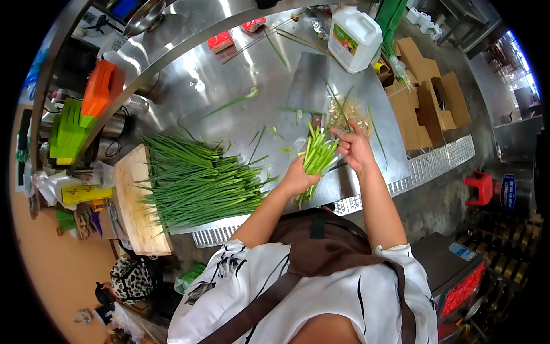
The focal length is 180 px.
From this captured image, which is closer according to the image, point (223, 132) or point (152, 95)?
point (223, 132)

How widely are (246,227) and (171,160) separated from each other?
1.379ft

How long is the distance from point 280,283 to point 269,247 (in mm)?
88

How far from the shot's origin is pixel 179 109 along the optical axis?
1.906 feet

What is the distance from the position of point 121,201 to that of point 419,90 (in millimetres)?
2015

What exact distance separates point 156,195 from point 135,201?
0.544 feet

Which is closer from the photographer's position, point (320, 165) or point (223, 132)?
point (320, 165)

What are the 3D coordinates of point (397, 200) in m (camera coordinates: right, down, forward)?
(0.977, 0.229, 1.206)

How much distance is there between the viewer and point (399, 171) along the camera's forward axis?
0.472 m

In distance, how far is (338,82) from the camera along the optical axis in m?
0.493

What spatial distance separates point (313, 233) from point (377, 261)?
181mm

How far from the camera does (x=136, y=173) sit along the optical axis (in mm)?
586

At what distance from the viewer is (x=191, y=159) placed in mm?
552

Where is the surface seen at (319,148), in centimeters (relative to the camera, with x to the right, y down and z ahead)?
(9.5, -5.7, 39.8)

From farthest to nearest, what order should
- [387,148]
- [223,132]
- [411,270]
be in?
[223,132], [387,148], [411,270]

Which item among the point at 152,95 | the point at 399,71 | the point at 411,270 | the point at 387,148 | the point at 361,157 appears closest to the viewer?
the point at 411,270

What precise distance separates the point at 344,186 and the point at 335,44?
44.4 cm

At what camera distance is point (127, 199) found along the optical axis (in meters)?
0.605

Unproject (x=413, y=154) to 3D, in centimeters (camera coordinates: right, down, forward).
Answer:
(113.6, -15.9, 117.2)

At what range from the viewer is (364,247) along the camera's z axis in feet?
1.219

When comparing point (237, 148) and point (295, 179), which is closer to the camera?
point (295, 179)

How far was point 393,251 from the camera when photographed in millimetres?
271

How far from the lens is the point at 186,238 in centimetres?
148.5
